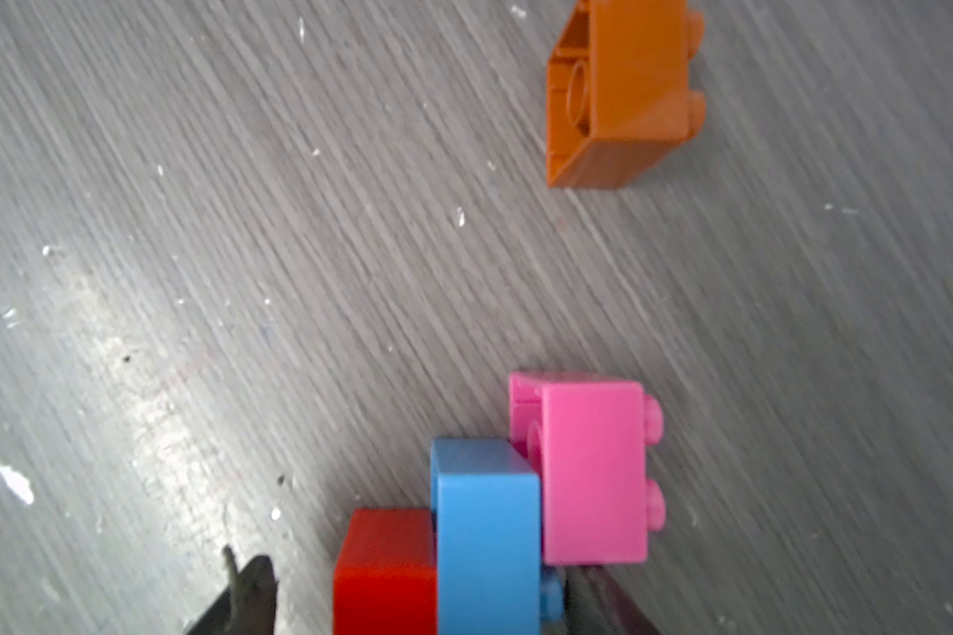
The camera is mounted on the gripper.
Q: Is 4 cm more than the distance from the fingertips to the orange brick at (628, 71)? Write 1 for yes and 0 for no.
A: 0
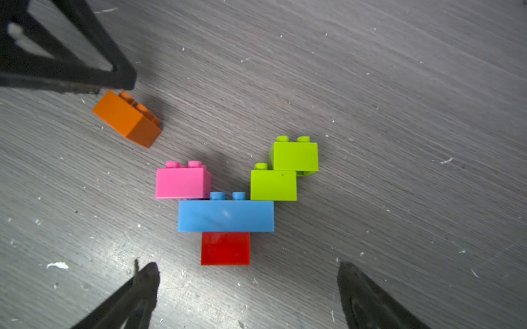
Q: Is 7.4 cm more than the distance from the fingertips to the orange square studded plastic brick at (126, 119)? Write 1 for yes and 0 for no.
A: 0
